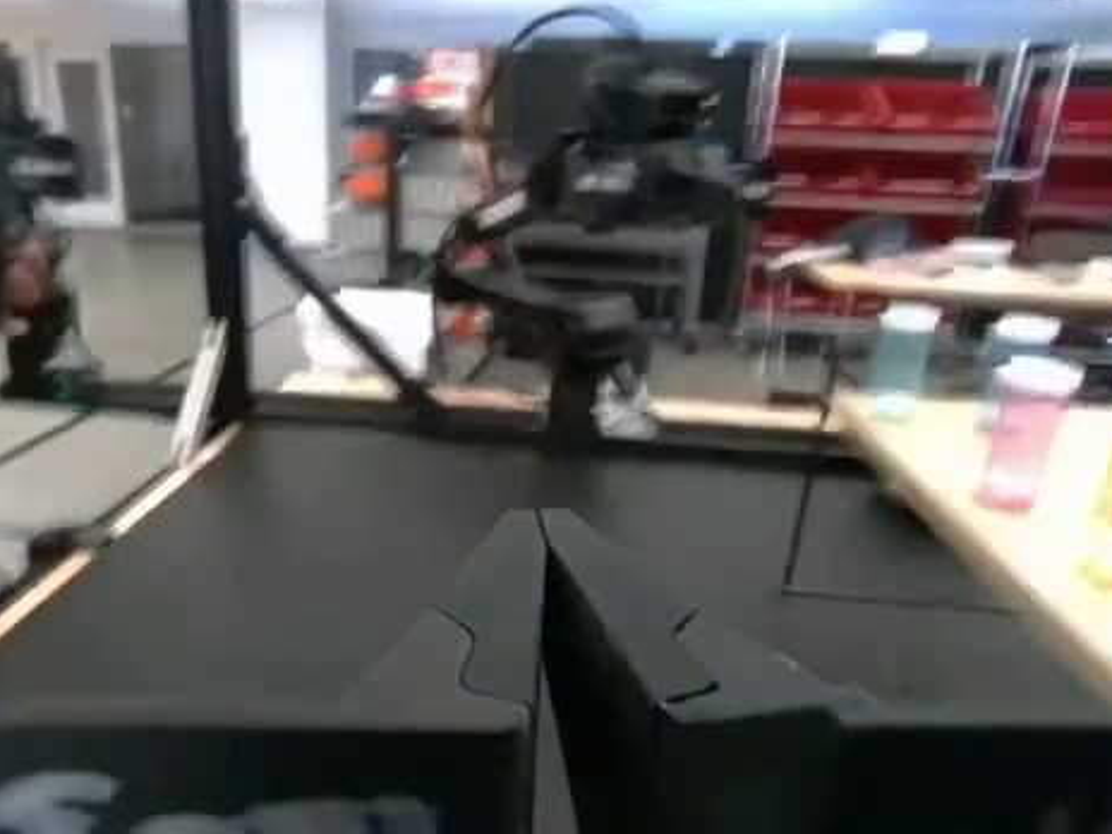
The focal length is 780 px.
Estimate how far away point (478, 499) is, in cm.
66.3
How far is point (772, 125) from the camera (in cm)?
415.6
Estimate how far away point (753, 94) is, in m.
4.240
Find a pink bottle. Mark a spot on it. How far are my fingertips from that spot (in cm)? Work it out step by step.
Where the fingertips would meet: pixel (535, 539), depth ~ 10.9 cm
Pink bottle: pixel (1038, 382), depth ~ 32.0 cm
Ahead = object depth - fingertip depth = 32.0 - 10.9 = 21.1 cm
Right of the fingertips ~ 23.1 cm
Down from the fingertips ~ -2.9 cm
Straight-line distance = sqrt(ahead**2 + right**2 + down**2) = sqrt(21.1**2 + 23.1**2 + (-2.9)**2) = 31.4 cm
